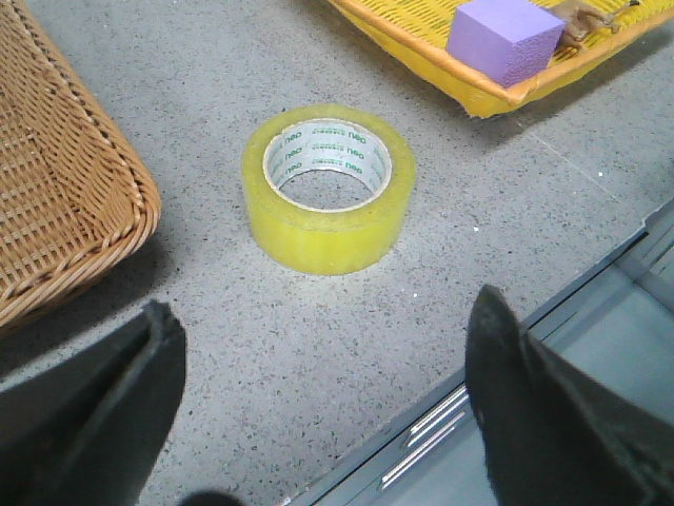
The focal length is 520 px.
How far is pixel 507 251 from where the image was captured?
0.351m

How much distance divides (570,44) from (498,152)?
0.410 feet

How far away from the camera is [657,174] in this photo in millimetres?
401

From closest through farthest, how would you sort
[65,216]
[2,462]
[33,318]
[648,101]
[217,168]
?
[2,462]
[33,318]
[65,216]
[217,168]
[648,101]

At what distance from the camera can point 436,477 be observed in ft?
3.329

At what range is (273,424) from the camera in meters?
0.277

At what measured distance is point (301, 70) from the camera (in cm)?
45.8

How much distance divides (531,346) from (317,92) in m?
0.381

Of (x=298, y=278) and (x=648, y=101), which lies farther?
(x=648, y=101)

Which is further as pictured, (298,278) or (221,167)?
(221,167)

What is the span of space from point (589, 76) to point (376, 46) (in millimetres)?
194

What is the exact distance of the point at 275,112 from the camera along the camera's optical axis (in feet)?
1.394

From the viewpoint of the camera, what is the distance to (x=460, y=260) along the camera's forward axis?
346 millimetres

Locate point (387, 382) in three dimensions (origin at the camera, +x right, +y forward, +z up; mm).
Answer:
(28, 294, -86)

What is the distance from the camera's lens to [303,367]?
11.67 inches

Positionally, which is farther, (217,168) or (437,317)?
(217,168)

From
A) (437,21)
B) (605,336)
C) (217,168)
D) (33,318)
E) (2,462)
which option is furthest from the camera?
(605,336)

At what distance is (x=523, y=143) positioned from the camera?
41.5 cm

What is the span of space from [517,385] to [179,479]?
0.734 ft

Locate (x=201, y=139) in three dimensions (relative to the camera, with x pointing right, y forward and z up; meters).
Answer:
(-0.106, 0.402, 0.070)

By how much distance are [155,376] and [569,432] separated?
0.069 meters

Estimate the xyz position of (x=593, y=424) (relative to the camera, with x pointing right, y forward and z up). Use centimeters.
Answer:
(3.5, 7.2, -2.7)

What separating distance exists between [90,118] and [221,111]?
0.406ft
